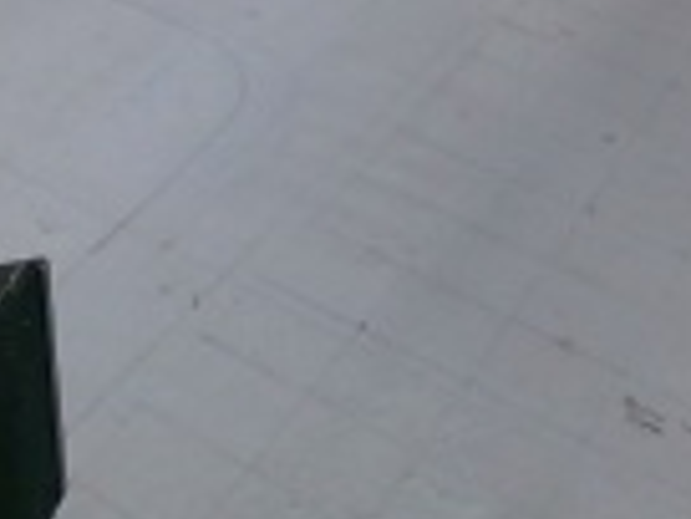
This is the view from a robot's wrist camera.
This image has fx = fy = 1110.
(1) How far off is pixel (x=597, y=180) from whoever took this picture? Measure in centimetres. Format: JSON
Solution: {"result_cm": 25.9}
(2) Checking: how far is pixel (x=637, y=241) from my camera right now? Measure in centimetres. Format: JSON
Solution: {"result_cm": 24.4}
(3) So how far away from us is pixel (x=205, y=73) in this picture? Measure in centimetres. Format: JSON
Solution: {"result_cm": 27.5}
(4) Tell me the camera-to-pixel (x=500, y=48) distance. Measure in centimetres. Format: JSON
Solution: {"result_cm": 29.4}
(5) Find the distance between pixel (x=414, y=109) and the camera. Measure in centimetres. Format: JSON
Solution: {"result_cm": 27.1}
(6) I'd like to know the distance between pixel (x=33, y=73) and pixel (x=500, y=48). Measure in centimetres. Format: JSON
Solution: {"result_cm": 12.0}
